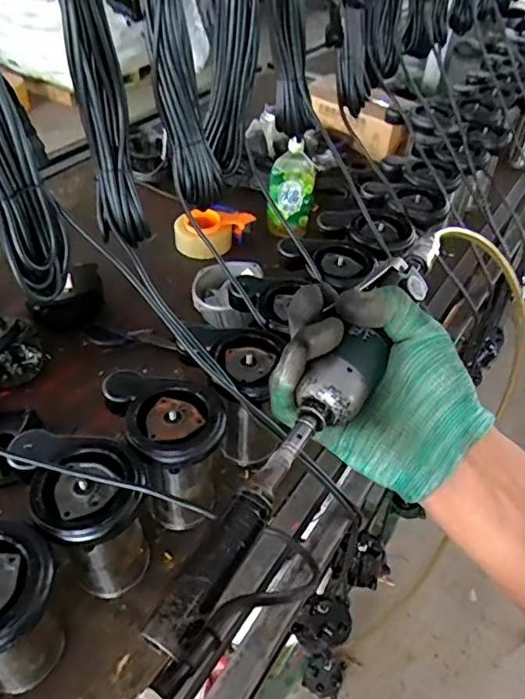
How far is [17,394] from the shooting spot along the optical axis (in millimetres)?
892

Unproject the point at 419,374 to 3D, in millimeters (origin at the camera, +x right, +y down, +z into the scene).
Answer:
(92, 15, 322)

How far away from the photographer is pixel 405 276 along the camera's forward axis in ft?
1.249

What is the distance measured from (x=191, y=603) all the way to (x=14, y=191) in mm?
423

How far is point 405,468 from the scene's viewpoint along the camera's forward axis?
0.313 meters

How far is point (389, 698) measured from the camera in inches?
50.71

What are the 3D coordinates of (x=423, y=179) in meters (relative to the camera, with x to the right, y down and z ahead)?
(0.313, -0.330, 1.067)

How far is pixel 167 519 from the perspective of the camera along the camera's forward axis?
29.05 inches

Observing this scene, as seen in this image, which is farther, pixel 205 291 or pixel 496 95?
pixel 496 95

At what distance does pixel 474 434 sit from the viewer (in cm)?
31.6

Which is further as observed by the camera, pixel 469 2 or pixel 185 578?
pixel 469 2

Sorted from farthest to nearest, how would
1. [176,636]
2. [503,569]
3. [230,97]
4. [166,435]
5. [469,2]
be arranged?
[469,2]
[230,97]
[166,435]
[503,569]
[176,636]

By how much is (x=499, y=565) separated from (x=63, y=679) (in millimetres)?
509

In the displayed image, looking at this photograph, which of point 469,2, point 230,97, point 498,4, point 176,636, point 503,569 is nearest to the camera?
point 176,636

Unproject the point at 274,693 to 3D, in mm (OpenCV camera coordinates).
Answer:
(27, 782, 1247)

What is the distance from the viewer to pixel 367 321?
33.0 centimetres

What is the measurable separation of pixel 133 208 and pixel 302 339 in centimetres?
38.2

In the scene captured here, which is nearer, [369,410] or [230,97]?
[369,410]

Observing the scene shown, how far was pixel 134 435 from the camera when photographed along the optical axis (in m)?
0.621

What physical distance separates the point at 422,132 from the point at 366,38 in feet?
1.311

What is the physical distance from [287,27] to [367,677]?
1.352 metres

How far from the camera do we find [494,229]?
113.5cm

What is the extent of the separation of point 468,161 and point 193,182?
2.165 feet
